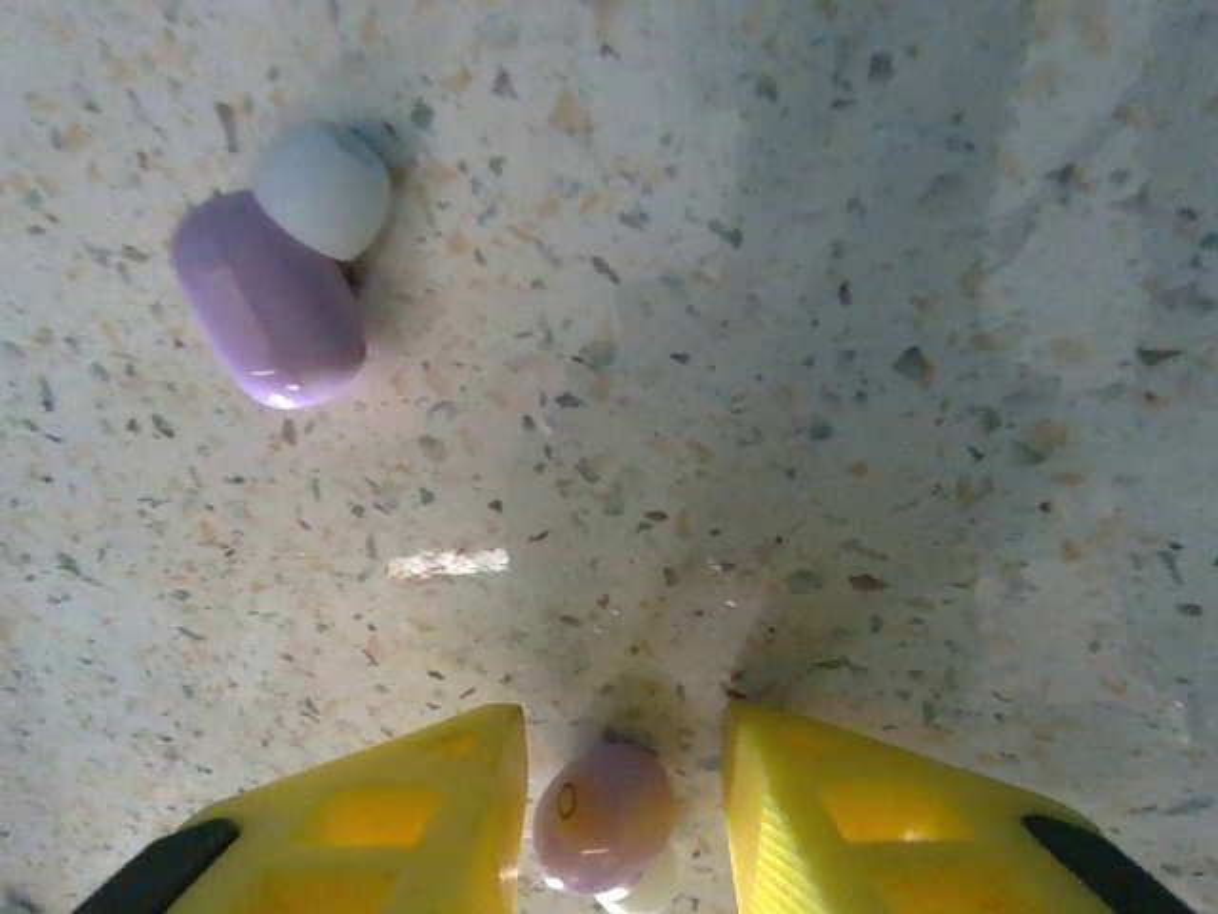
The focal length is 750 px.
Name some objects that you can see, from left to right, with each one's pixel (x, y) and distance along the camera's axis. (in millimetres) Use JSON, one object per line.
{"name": "purple and white plastic object", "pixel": [284, 318], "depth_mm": 69}
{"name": "purple and white plastic object", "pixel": [604, 823], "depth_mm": 84}

